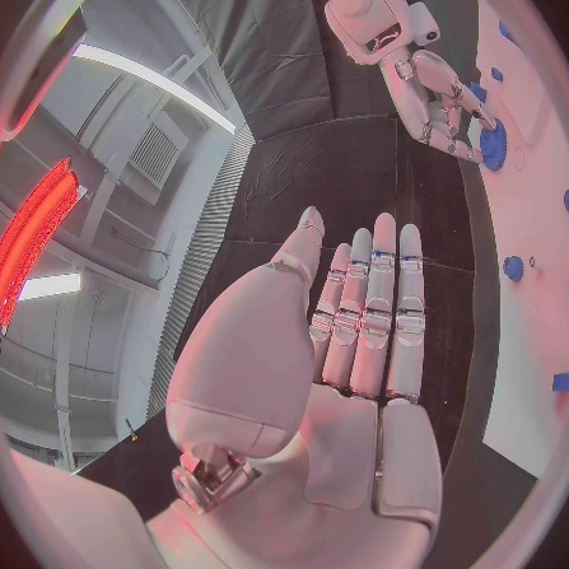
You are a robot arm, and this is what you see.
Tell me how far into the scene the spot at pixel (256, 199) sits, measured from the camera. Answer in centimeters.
112.3 centimeters.
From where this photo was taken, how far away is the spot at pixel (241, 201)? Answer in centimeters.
121.2 centimeters.
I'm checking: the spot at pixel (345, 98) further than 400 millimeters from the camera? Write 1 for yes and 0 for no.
1
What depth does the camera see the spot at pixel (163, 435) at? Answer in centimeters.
56.4 centimeters.
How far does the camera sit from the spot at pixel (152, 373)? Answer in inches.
48.7 inches.
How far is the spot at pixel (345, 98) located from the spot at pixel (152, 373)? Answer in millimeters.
2288 millimeters.
